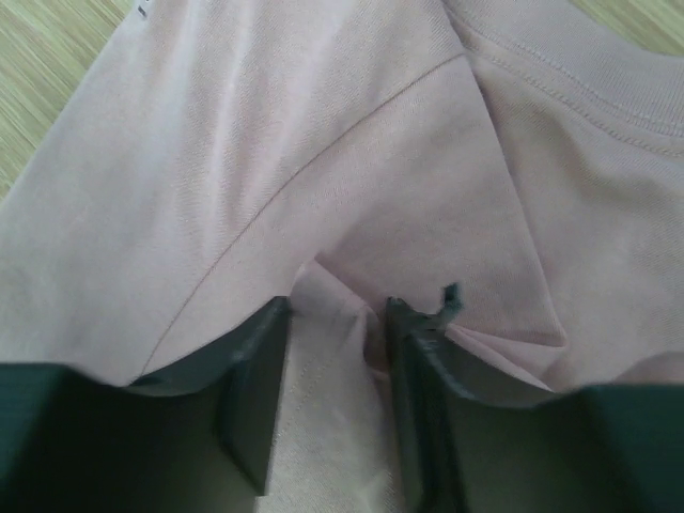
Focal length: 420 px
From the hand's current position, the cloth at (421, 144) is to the right.
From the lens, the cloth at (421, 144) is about 14 cm away.
